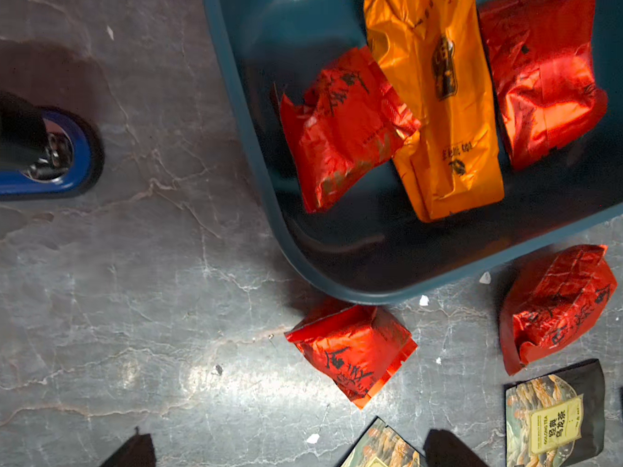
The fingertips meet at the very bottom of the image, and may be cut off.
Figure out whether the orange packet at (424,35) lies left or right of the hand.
Looks like right.
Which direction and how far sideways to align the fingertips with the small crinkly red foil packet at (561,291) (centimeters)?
Approximately 16.3 cm to the right.
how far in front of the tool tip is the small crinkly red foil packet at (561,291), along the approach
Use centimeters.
Something like 9.8 cm.
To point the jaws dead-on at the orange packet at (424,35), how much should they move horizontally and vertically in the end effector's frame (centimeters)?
You'd move 6.9 cm to the right and 11.9 cm up.
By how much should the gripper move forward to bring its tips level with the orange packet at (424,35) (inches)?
Around 5.2 in forward.
